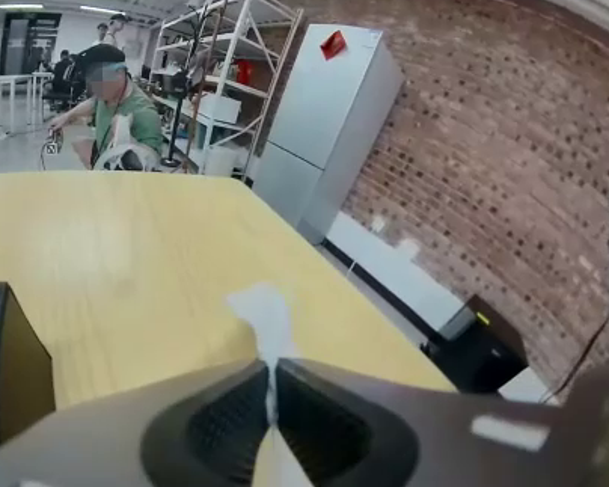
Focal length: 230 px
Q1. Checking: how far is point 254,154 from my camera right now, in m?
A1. 2.455 meters.

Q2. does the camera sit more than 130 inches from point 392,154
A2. Nope.

